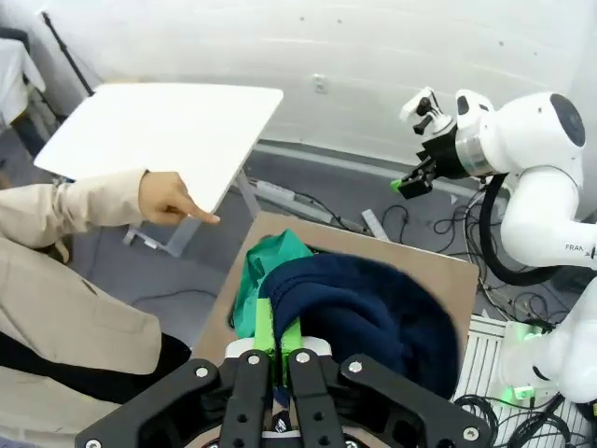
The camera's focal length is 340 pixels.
What depth does the camera see pixel (145,266) at? about 1.95 metres
Let me know the depth of pixel (576,360). about 0.40 metres
How far off is pixel (226,47) from whoever took this picture? about 1.67 metres
What's the distance to pixel (387,167) from the camera position? about 2.00 metres
From pixel (387,167), how far is pixel (226,47)? about 1.18 metres
